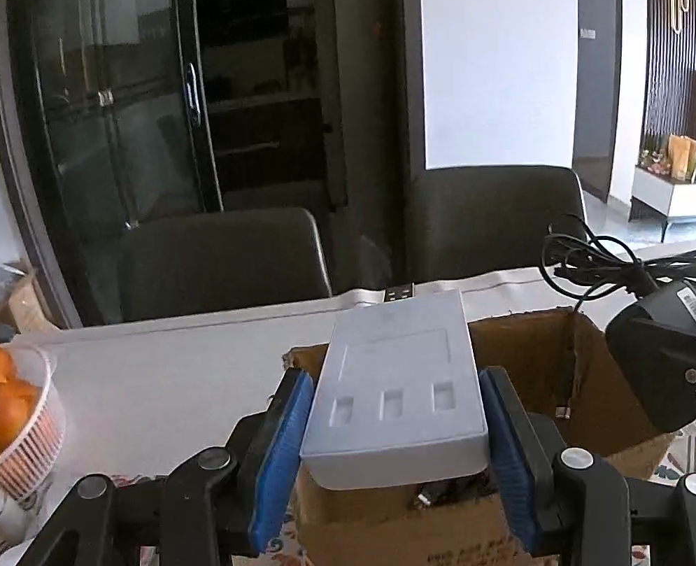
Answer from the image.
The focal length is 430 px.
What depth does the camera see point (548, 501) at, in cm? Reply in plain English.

About 6.7 centimeters from the camera.

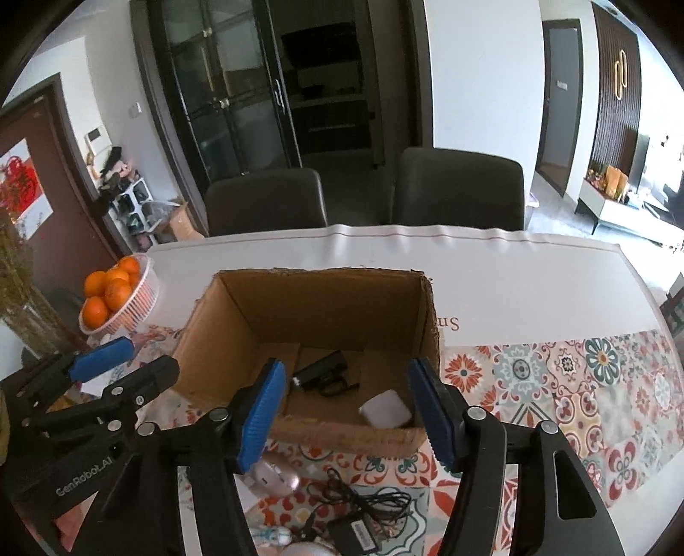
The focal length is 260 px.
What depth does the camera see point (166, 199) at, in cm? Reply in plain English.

About 147.4 centimeters from the camera.

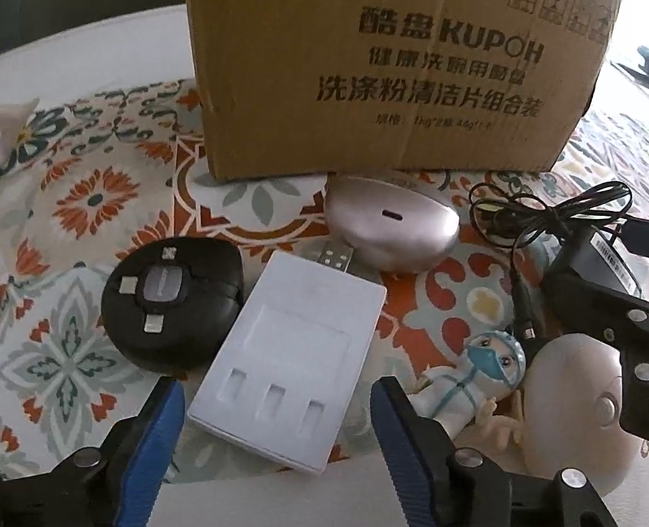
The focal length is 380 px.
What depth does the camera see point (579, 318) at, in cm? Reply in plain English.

About 15.4 centimeters from the camera.

